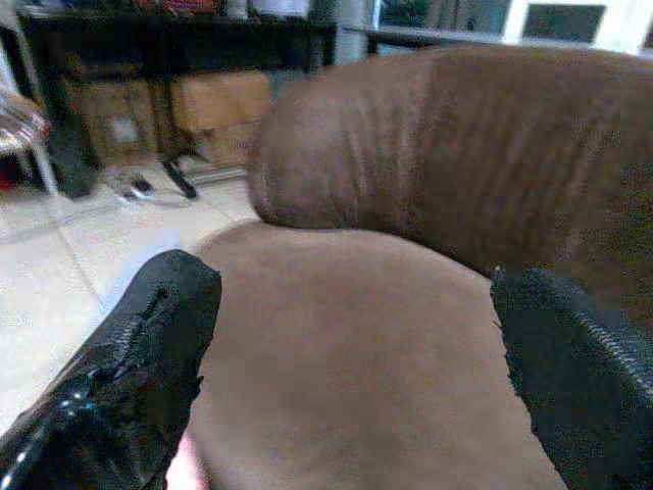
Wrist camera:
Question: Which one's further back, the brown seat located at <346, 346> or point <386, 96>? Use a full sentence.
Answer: Of the brown seat located at <346, 346> and point <386, 96>, the one with the larger depth is point <386, 96>.

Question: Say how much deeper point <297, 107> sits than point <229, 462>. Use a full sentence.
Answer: How much farther point <297, 107> is than point <229, 462> from the camera: 34.4 centimeters.

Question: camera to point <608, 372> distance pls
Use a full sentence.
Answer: Measured from the camera, point <608, 372> is 6.4 centimeters away.

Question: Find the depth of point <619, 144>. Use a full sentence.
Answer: Along the camera's viewing axis, point <619, 144> is 53.9 centimeters out.

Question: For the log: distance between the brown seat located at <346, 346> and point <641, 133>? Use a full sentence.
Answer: The real-world distance between the brown seat located at <346, 346> and point <641, 133> is approximately 46.1 centimeters.

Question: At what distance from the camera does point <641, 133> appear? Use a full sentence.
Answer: The range from the camera to point <641, 133> is 52.5 centimeters.

